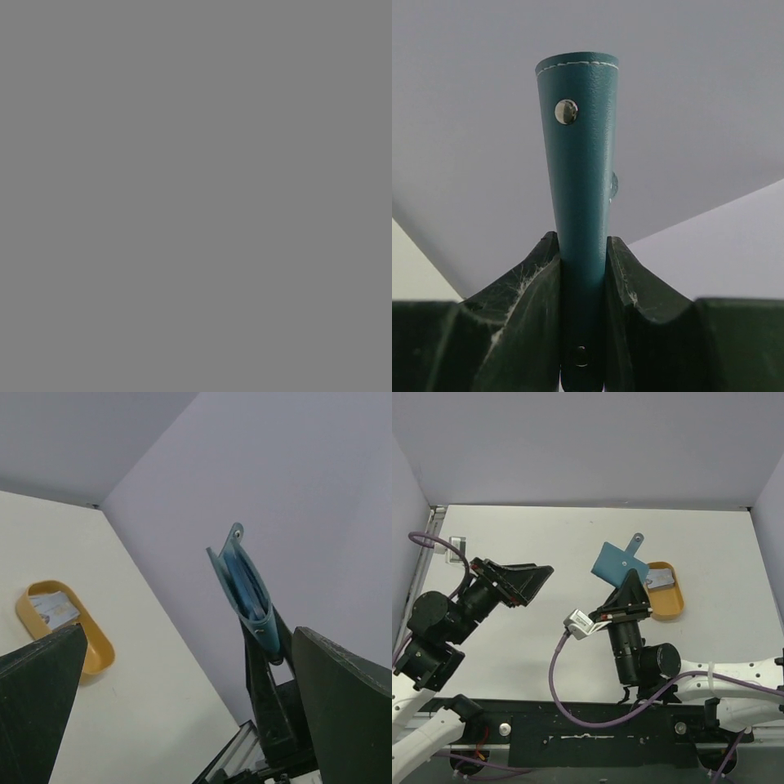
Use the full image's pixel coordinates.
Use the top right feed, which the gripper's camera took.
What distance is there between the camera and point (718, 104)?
0.714 metres

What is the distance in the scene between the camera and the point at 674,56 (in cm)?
64.8

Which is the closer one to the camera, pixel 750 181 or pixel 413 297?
pixel 413 297

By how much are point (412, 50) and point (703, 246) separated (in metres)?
0.716

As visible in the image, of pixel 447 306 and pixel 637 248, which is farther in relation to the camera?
pixel 637 248

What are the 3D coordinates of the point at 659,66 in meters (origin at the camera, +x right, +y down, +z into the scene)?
(0.133, -0.241, 0.654)

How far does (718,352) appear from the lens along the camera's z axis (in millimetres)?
31

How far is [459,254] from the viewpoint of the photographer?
2.674 ft

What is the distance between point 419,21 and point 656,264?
0.673 meters

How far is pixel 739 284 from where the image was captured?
0.749 m

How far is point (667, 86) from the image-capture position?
26.69 inches

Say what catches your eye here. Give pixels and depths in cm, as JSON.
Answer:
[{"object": "card holder", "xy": [582, 162], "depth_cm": 10.1}]

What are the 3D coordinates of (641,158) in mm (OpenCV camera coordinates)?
(114, -79, 753)

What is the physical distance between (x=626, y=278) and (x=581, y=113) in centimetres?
4.6

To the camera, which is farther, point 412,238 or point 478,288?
point 478,288

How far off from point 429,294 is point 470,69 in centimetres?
42.9

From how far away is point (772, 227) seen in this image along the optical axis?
2.687ft

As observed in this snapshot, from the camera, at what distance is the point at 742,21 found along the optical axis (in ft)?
2.081
